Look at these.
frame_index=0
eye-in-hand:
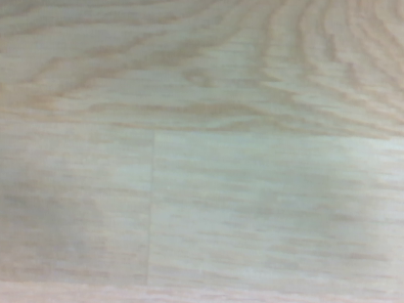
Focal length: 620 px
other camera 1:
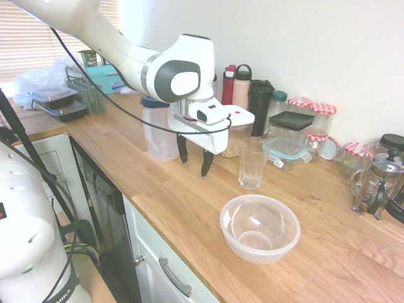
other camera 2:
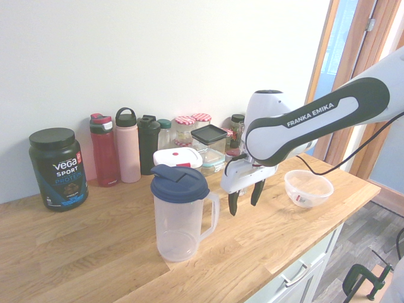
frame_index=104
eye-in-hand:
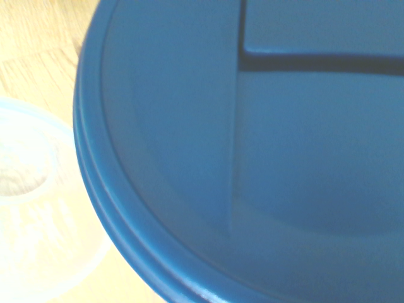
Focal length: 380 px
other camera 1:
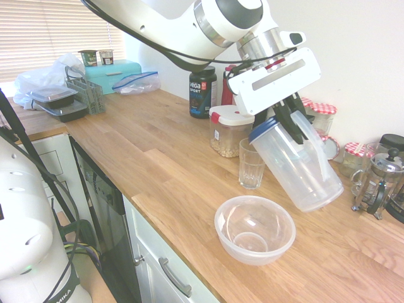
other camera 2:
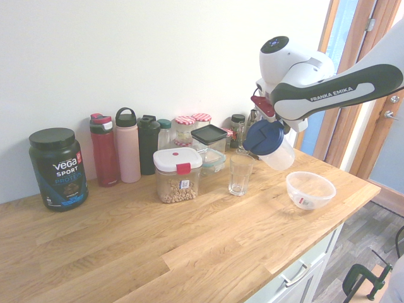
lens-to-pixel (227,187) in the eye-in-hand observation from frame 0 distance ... 20.6 cm
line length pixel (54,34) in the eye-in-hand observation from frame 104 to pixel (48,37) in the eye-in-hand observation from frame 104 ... 0.5 cm
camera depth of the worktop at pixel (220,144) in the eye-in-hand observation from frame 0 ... 20.6 cm
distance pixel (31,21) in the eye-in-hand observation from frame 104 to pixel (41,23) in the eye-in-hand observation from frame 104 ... 0.7 cm
